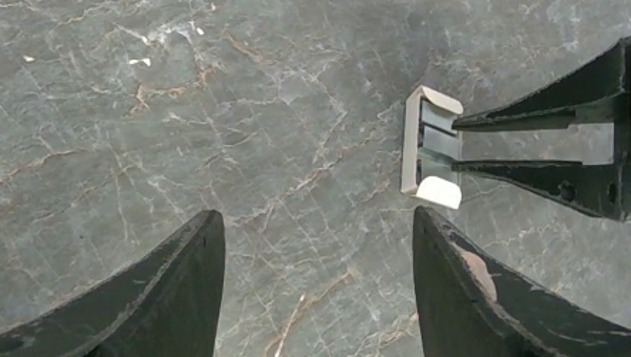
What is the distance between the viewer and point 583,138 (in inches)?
16.95

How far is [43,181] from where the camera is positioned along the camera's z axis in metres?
0.232

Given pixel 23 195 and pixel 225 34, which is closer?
pixel 23 195

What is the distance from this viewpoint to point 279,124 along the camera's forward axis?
29.5 cm

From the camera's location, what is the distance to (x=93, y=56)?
9.95 inches

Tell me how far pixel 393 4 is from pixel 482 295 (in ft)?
0.955

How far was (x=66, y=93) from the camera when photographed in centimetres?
24.3

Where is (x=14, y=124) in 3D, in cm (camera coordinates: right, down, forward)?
(-11.3, -2.0, 23.1)

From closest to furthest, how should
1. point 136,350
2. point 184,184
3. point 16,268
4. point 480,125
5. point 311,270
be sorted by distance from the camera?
point 136,350 → point 16,268 → point 184,184 → point 311,270 → point 480,125

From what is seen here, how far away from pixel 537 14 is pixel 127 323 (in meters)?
0.422

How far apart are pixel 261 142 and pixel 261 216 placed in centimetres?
3.5

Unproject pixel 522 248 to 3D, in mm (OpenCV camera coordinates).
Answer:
(124, 42, 369)

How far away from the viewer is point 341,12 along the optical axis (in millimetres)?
333

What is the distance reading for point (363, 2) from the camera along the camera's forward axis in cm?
34.3

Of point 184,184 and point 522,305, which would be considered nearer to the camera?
point 522,305

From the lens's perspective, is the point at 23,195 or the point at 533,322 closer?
the point at 533,322

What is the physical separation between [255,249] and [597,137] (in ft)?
0.958

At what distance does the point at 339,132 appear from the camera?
313mm

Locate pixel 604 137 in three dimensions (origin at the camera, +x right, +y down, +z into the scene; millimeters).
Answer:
(213, -31, 448)

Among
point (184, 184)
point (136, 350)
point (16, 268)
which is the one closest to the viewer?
point (136, 350)

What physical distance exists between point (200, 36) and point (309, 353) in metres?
0.152

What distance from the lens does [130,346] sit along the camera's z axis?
0.253 feet

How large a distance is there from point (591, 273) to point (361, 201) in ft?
0.614
